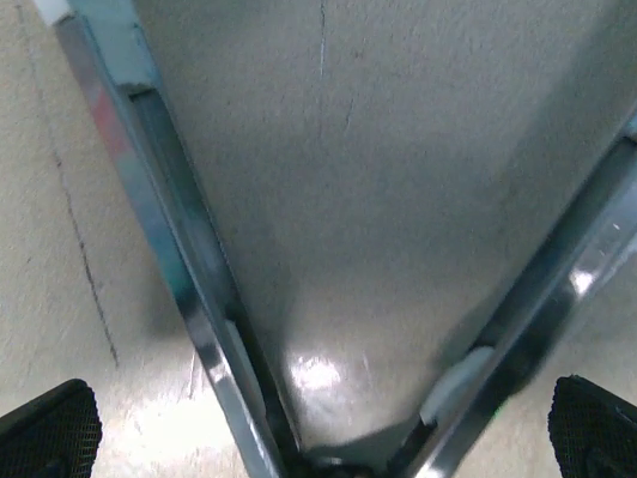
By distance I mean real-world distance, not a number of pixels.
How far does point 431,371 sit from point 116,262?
3.12 inches

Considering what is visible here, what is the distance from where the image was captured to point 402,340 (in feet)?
0.365

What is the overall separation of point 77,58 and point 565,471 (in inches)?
4.96

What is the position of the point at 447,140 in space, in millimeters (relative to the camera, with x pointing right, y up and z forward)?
(28, 21, 101)

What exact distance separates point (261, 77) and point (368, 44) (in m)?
0.023

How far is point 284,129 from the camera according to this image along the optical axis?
102 mm

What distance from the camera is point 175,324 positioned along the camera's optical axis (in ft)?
0.370

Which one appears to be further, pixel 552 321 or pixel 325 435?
pixel 325 435

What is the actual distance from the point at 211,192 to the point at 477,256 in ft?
0.203

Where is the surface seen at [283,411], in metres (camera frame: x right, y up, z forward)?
(-0.009, -0.043, 0.116)

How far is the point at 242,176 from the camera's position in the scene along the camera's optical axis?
0.105 meters

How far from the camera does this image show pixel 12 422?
0.241 ft

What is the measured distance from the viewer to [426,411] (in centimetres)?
11.3

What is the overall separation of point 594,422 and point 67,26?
4.86 inches

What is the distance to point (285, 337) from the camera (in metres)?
0.112

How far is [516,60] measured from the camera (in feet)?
0.320

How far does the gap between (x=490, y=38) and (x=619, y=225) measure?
0.046 meters

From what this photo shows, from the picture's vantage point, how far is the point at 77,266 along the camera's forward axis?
11.1cm

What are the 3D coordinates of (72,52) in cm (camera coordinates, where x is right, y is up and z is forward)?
(-4.9, 3.7, 9.3)

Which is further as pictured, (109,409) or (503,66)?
(109,409)
